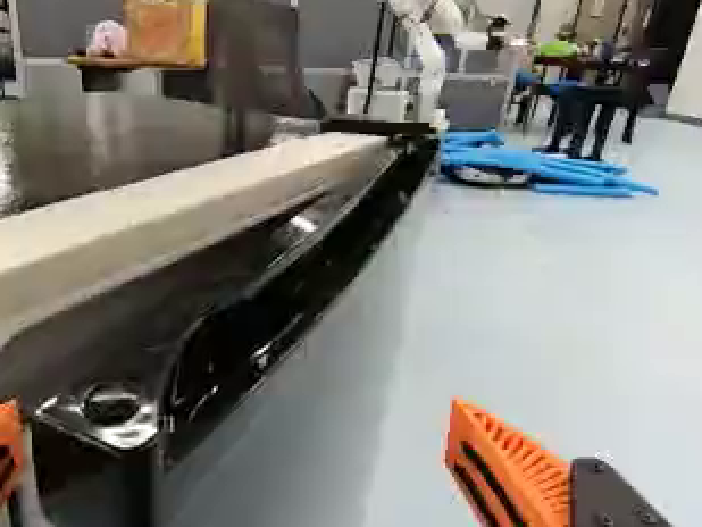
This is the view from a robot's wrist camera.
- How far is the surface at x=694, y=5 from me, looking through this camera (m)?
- 7.68 meters.
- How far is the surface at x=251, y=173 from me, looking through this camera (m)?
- 0.33 meters.
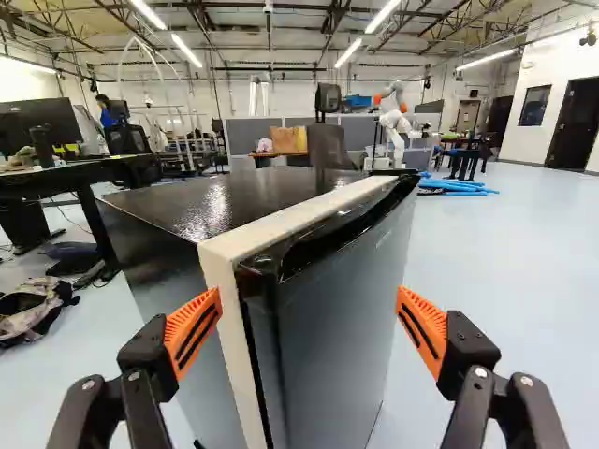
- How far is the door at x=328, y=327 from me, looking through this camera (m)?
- 0.25 meters.
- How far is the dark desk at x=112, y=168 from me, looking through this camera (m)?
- 1.63 meters.
